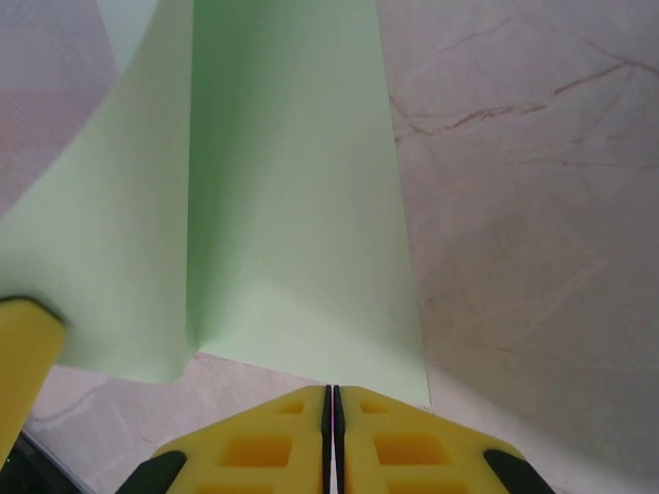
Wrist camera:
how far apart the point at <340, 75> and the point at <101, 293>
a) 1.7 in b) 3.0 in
b
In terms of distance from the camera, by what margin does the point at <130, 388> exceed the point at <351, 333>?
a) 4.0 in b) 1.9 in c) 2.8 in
a
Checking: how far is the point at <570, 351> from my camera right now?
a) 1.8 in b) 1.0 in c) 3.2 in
c
